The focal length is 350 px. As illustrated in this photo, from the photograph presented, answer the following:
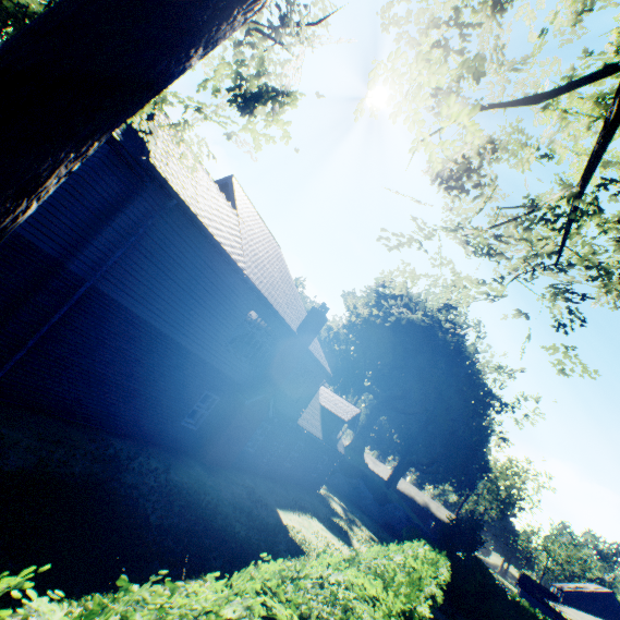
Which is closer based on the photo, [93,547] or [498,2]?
[498,2]

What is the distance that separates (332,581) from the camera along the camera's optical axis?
6321mm

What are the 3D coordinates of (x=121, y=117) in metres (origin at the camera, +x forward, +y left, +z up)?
(1.64, 0.88, 0.90)

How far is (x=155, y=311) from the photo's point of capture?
11355mm

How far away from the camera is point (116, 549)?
710cm

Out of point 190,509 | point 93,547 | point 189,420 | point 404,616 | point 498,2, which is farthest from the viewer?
point 189,420

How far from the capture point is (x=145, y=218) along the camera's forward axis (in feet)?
32.9

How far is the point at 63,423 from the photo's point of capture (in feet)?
32.5

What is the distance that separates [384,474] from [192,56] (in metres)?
81.5

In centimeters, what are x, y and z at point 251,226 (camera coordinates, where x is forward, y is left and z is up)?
(1692, 282, 405)

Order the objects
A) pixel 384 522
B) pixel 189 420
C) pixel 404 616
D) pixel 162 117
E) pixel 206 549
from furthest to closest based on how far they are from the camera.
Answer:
pixel 384 522 > pixel 189 420 > pixel 162 117 > pixel 206 549 > pixel 404 616

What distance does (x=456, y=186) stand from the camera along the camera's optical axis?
17.0ft

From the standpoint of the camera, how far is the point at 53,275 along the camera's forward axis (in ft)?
30.1

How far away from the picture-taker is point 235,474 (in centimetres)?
1663

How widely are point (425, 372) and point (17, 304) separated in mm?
44632

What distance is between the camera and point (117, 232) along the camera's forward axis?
9.62 meters

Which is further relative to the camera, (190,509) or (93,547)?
(190,509)

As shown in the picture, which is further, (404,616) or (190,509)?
(190,509)

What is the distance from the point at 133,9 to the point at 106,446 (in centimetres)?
1151

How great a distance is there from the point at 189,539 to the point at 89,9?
10.7m

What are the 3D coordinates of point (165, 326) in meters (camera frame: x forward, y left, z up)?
(11.84, 4.85, -0.55)

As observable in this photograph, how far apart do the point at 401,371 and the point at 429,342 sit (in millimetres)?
7192

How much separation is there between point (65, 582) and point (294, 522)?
41.0 feet
